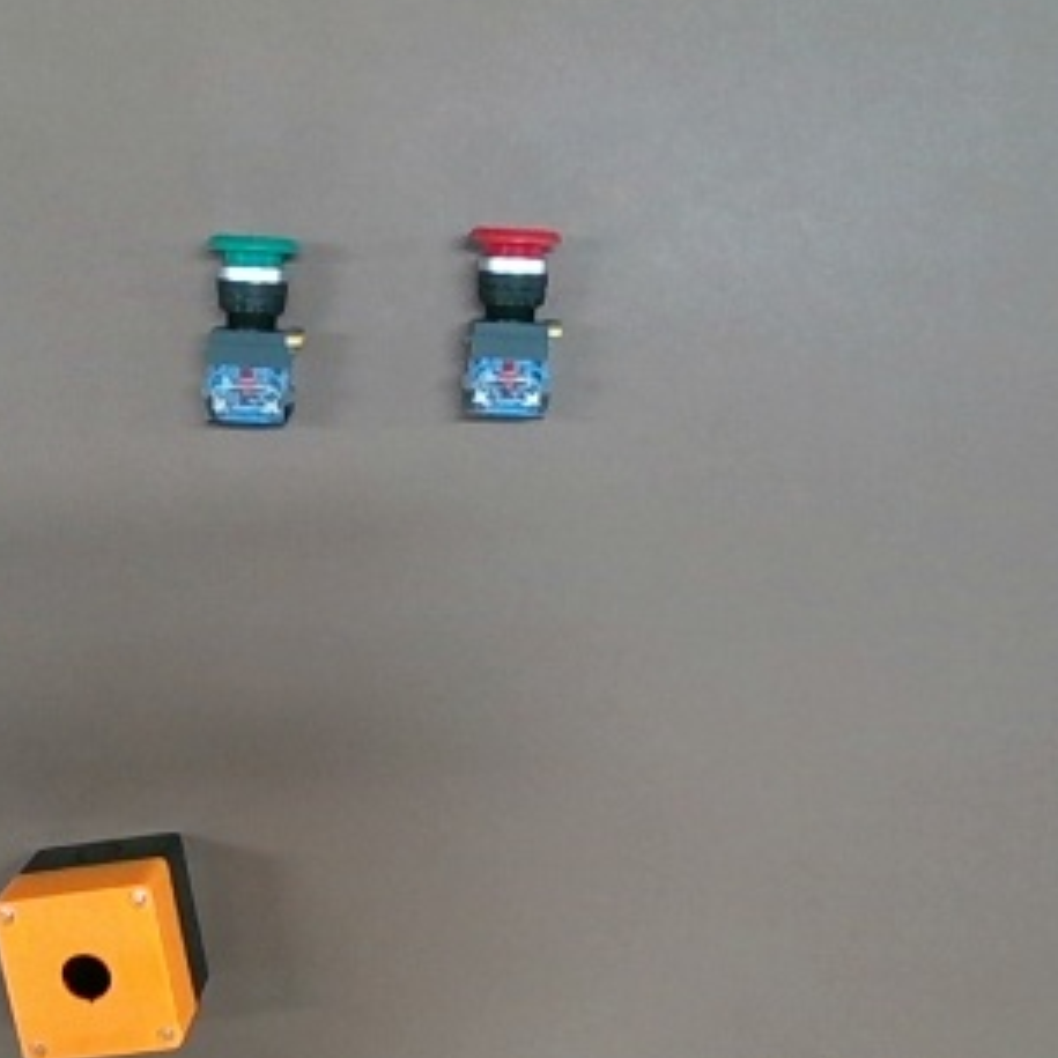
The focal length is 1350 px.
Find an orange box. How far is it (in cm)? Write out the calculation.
Location: (98, 941)
Edge pixels: (84, 843), (114, 1056)
Apparent size = √((114 − 84)² + (1056 − 843)²) = 215 px
Actual size ≈ 9.7 cm
Distance = focal length × actual size / apparent size = 1350 × 9.7 / 215 = 60.9 cm
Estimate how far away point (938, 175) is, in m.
0.568
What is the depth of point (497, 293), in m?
0.559
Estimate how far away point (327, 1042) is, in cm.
66.1
